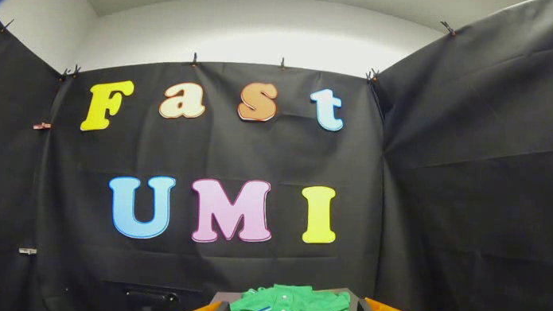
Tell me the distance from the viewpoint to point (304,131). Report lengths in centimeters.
117.8 centimeters
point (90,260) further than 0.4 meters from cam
yes
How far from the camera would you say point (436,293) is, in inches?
26.7 inches
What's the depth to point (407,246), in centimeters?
87.7 centimeters
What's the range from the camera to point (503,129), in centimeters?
57.1 centimeters
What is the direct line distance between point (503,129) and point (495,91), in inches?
6.2 inches
